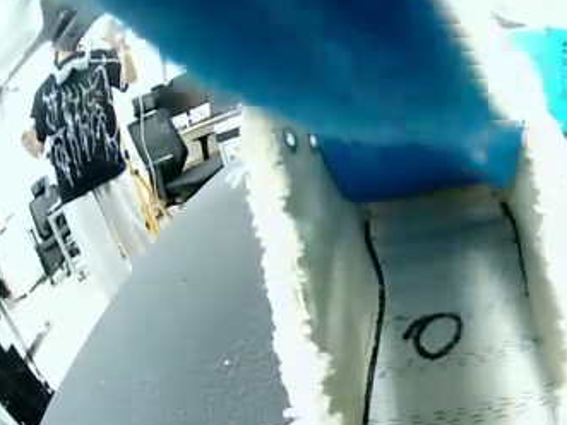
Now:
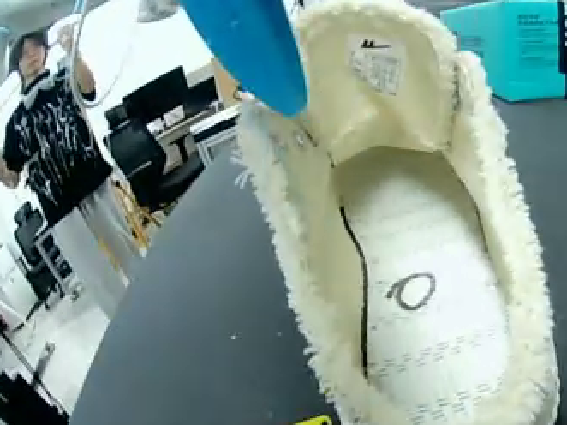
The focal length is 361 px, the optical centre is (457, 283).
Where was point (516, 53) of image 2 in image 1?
[559, 83]
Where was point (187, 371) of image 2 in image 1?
[166, 394]
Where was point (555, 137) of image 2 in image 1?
out of view
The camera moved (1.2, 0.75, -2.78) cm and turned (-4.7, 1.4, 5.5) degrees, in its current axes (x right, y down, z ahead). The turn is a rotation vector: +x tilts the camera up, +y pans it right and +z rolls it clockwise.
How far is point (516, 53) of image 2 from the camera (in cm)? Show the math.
In image 1: (559, 83)
Lens distortion: too large to triangulate
Estimated depth ≈ 38.6 cm
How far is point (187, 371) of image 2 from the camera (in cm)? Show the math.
In image 1: (166, 394)
Lens distortion: too large to triangulate
Estimated depth ≈ 15.4 cm
